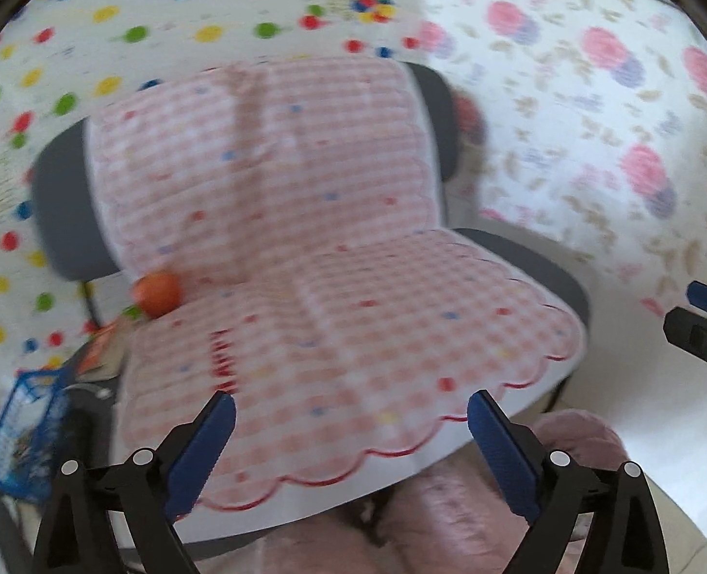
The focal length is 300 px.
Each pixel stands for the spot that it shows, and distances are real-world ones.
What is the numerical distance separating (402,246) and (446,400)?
1.053 ft

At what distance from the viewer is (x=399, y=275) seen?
43.5cm

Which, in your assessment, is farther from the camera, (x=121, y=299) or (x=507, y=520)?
(x=121, y=299)

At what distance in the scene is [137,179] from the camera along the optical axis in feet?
1.097

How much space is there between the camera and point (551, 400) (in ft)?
1.561

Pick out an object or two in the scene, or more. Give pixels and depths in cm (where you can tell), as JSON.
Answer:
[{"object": "small orange fruit", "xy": [158, 292], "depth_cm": 37.5}, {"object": "blue mesh basket", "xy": [26, 438]}, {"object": "pink checked cover", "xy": [347, 331], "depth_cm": 32.1}]

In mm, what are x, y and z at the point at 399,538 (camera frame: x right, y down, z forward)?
(56, 293, 257)

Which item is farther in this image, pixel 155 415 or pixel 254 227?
pixel 254 227

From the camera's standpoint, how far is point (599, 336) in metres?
0.558

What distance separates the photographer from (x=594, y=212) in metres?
0.490

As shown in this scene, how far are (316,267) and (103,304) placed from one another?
1.634 feet

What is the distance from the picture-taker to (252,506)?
17.2 cm

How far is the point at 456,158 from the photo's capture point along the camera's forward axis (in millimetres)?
546

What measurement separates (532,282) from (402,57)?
679 mm

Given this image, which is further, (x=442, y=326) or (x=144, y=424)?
(x=442, y=326)

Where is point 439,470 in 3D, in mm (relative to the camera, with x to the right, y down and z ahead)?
(100, 207, 287)

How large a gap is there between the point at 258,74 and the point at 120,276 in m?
0.480

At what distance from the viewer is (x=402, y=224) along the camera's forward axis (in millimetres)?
555
